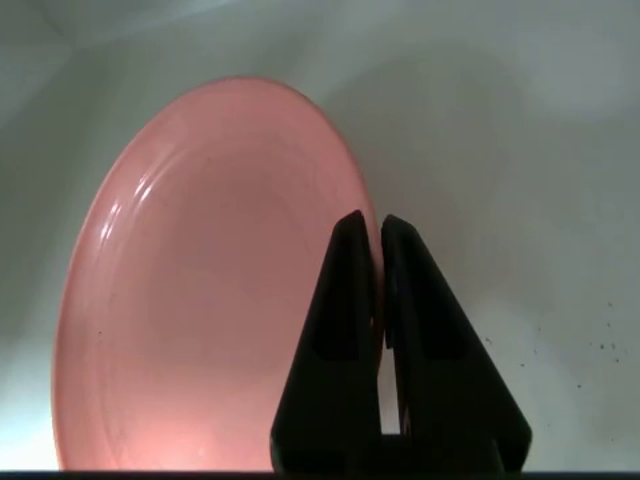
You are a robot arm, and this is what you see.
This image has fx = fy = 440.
### Is the spot at (436, 292) located more distant from the camera compared to the plate at (200, 279)?
No.

### What depth does the camera see the spot at (60, 400) at?
18.5 centimeters.

### Depth to the spot at (298, 386), please.
7.4 centimeters.

### Which is closest to the camera between the spot at (192, 280) and the spot at (278, 367)?
The spot at (278, 367).

### At what distance from the camera does the spot at (308, 130) appear?
13.4 centimeters.

### what depth is the spot at (176, 126) at
17.4 centimeters.

### Calculate the distance from the spot at (192, 280) to the plate at (200, 279).
0.5 centimeters.

### Now find how far the spot at (176, 126) is from the spot at (298, 386).
13.3 centimeters.

